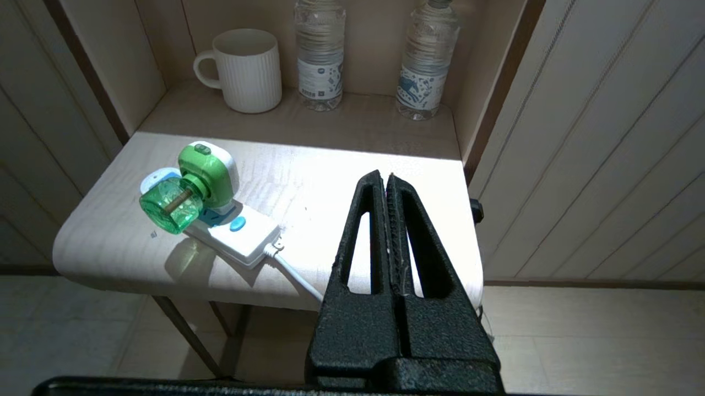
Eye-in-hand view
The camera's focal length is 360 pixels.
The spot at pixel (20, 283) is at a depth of 106.9 cm.
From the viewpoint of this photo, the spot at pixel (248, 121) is 50.7 cm away.
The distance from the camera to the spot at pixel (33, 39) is 56.3 cm.
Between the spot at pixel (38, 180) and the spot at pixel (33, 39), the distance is 38.2 cm.
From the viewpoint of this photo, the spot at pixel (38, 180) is 80.3 cm away.
